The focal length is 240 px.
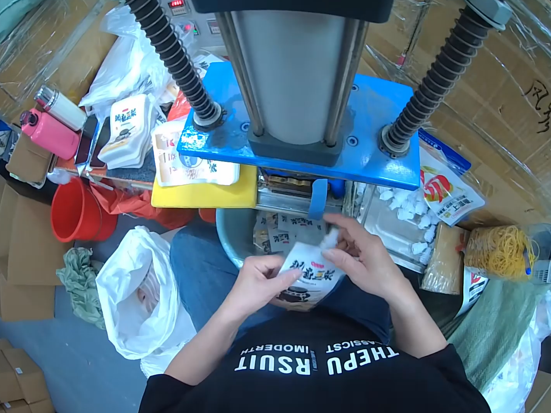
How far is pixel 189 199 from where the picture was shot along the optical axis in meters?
0.421

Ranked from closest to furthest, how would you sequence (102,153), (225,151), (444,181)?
(225,151), (444,181), (102,153)

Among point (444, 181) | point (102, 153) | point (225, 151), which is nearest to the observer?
point (225, 151)

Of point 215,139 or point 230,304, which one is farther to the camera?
point 230,304

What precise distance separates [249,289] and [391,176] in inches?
8.90

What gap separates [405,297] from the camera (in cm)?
26.0

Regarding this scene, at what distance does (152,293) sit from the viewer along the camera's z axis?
0.889 metres

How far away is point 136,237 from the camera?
664 millimetres

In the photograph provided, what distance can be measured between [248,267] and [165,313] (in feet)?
1.632

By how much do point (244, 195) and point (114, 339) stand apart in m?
0.655

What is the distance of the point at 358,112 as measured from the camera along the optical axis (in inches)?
8.08

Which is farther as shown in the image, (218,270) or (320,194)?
(218,270)

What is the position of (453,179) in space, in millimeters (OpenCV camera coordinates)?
(265, -38, 280)

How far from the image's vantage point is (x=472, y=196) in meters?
0.277

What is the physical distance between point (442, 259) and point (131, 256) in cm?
84.3

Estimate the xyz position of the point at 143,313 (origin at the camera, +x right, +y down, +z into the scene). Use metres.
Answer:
(-0.626, 0.517, 0.923)

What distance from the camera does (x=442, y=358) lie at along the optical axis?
0.212 meters

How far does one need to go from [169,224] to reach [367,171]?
46.16 inches

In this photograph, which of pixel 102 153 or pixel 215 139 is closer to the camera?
pixel 215 139

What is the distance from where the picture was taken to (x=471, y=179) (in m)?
0.255

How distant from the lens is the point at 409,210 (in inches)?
15.23

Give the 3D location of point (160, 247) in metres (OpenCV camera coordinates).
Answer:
(-0.351, 0.126, 0.660)

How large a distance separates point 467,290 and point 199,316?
0.545m
